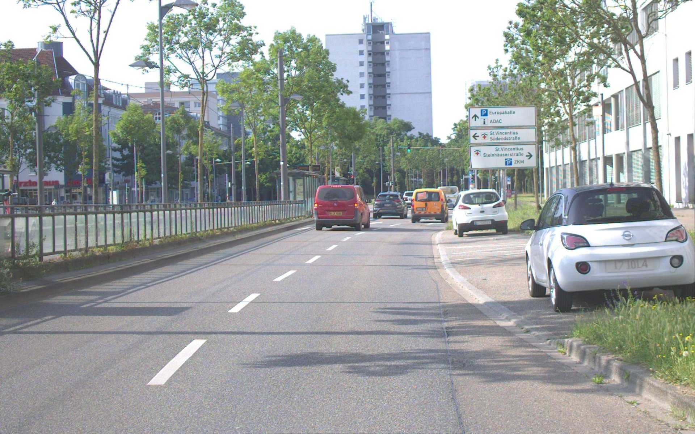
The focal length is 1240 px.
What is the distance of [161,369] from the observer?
10.6 m

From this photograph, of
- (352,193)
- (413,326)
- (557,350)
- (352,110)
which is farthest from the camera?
(352,110)

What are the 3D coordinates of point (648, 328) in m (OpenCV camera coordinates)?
(2.41, 0.91, 9.83)

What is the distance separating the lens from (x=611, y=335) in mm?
10673

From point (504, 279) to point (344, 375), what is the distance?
10.2 metres

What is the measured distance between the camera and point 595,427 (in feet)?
25.5

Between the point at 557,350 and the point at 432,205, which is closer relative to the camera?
the point at 557,350

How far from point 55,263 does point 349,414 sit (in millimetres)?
12154

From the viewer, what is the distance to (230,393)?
9.41m

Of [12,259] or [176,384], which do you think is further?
[12,259]

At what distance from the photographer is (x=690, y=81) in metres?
54.4

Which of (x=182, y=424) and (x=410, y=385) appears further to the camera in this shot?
(x=410, y=385)

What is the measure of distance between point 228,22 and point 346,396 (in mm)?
29258

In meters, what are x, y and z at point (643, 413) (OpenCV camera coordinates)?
(1.99, 1.33, 8.25)

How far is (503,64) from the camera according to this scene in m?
51.5

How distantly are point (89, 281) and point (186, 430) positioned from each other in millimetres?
12755

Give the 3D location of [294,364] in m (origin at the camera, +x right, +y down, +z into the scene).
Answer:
(-0.45, 1.32, 10.82)

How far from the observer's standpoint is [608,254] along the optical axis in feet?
46.5

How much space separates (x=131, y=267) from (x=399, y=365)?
13.1 meters

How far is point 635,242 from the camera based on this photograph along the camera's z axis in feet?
46.5

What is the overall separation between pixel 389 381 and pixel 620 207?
545 cm

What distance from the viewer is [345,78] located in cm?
6355

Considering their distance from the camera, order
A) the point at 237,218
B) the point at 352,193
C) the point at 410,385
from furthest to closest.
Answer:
the point at 352,193
the point at 237,218
the point at 410,385
